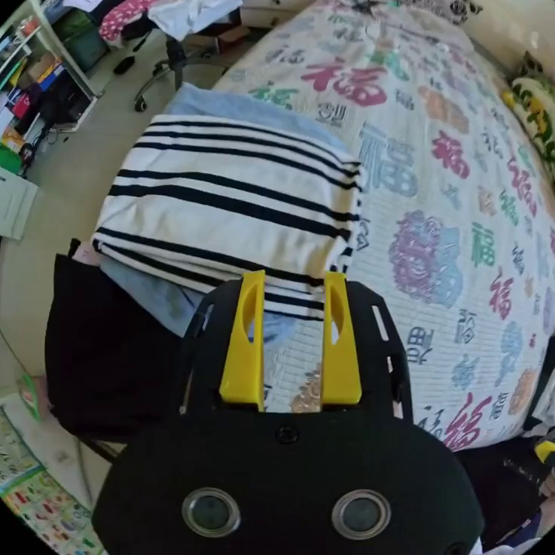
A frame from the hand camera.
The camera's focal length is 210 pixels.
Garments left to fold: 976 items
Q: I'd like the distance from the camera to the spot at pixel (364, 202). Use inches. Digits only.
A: 11.2
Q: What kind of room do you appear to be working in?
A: A bedroom
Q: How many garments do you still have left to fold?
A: 976 items
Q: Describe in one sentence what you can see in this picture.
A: A black gripper with yellow fingers reaches toward a black-and-white striped garment lying on blue fabric at the edge of a bed, with a cluttered room around it.
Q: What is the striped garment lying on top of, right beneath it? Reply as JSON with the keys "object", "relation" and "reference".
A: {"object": "striped garment", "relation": "on", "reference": "light blue fabric"}
